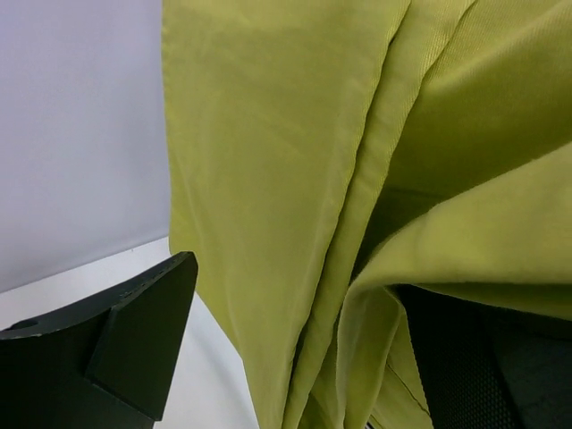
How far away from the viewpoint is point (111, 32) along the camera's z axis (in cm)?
44.5

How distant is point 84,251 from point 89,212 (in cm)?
7.7

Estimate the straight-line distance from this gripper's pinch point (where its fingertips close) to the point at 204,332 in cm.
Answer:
38.7

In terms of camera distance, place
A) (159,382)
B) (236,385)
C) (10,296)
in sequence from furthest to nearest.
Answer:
(10,296) → (236,385) → (159,382)

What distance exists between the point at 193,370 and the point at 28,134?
1.227ft

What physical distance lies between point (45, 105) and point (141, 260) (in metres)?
0.270

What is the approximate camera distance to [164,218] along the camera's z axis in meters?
0.647

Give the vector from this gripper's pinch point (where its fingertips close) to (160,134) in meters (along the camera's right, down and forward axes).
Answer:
(-0.209, -0.148, 0.408)

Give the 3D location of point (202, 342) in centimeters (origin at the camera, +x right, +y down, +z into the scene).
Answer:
(-12.0, 17.4, 47.4)

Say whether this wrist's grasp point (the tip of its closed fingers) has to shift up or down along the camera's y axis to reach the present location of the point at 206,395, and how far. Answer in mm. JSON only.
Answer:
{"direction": "down", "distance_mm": 199}

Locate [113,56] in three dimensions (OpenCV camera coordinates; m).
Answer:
(-0.236, -0.211, 0.461)

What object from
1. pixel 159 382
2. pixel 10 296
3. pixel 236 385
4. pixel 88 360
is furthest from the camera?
pixel 10 296

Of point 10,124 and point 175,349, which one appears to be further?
point 10,124

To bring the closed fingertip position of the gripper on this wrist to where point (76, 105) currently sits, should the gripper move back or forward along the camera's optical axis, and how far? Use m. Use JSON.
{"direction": "forward", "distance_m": 0.316}

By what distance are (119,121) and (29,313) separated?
304 millimetres

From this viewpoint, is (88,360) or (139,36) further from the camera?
(139,36)

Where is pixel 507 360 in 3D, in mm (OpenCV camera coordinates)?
(43, 29, 68)

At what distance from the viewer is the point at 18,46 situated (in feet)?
1.312

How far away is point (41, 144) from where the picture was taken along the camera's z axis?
1.525 feet

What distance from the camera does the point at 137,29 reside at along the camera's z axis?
46.1cm

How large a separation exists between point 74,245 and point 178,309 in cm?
54.4

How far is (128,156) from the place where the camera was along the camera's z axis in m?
0.546

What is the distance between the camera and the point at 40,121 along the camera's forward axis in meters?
0.451

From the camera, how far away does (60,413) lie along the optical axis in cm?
6.9

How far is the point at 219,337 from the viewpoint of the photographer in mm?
483

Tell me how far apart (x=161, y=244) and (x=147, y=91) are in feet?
0.853

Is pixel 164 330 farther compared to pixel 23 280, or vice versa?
pixel 23 280
